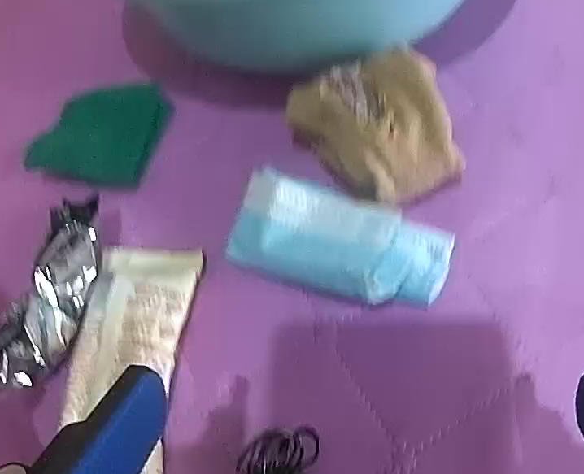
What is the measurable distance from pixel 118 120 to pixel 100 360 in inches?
5.21

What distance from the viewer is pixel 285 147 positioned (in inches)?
9.65

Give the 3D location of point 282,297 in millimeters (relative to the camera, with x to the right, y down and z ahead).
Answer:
(-4, 26, 209)

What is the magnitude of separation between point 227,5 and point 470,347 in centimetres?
17.0

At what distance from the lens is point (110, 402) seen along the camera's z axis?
3.88 inches

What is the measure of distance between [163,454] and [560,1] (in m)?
0.333

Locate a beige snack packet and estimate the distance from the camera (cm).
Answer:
(132,315), 20.2 cm

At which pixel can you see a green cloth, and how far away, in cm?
(100, 137), 25.4 cm

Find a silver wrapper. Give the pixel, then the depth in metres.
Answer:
(47, 304), 0.209 metres

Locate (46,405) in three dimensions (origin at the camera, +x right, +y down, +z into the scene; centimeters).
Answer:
(-11.8, 7.8, 20.7)

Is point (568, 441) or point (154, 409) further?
point (568, 441)

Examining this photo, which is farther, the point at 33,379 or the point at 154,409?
the point at 33,379

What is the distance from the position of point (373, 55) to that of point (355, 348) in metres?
0.129

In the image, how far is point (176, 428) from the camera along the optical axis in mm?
194

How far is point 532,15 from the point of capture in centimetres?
25.5

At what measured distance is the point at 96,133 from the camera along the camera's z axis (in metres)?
0.255

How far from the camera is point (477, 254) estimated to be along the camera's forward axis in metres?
0.196

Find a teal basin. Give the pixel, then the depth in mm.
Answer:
(303,19), 203 mm

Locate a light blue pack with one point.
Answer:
[340, 247]

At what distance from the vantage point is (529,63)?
0.781ft

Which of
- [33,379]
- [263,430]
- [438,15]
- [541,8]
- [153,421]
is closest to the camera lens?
[153,421]

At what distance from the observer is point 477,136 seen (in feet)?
0.733
